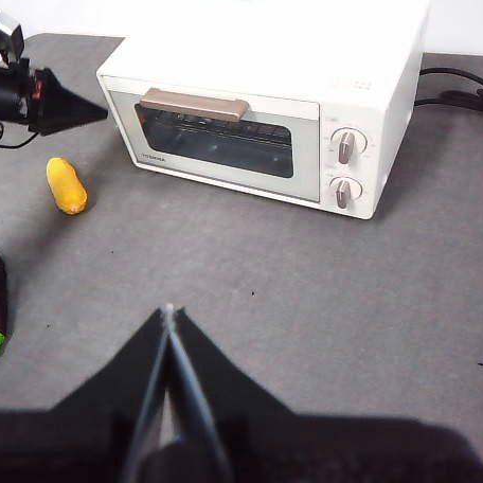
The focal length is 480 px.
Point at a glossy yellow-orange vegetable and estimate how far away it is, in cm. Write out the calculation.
Location: (66, 186)
Opposite edges: (51, 190), (79, 180)
Size in the image = √((79 − 51)² + (190 − 180)²) = 30 px
Physical size ≈ 4.7 cm
Distance = focal length × physical size ÷ size in the image = 480 × 4.7 ÷ 30 = 75.2 cm
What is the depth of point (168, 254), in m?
0.669
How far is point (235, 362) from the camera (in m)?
0.554
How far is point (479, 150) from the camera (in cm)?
66.1
